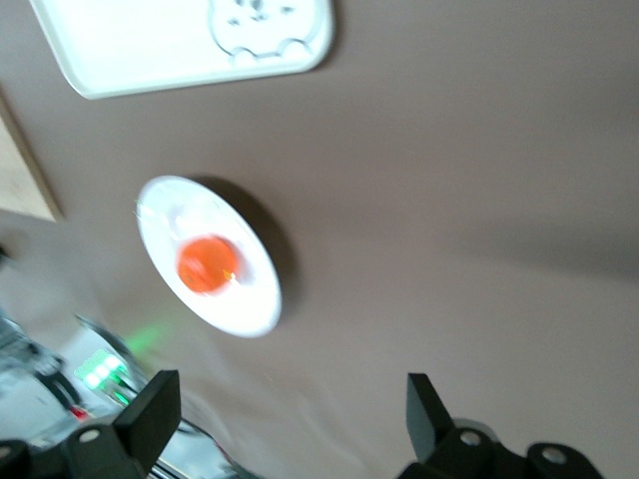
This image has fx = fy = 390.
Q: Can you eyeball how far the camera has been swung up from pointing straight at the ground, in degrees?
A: 44°
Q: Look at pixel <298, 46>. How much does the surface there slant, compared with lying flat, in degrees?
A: 0°
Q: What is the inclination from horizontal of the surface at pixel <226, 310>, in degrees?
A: 18°
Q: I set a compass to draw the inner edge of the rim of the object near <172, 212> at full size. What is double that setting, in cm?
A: 21 centimeters
